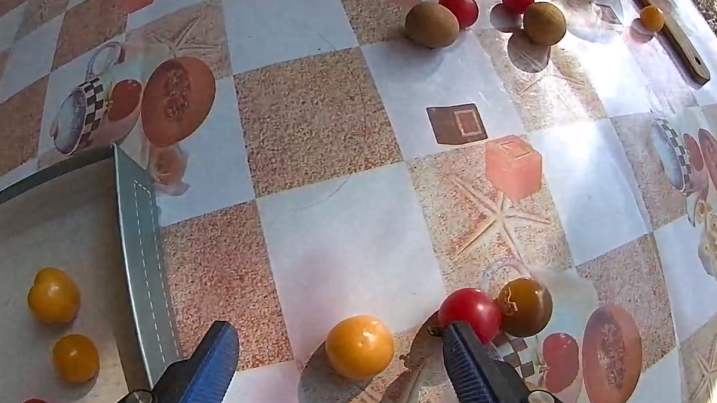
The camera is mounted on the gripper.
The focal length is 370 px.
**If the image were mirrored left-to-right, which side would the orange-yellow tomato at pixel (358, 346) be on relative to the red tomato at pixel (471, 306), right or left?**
right

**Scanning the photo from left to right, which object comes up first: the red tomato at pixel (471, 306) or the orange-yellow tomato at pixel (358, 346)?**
the orange-yellow tomato

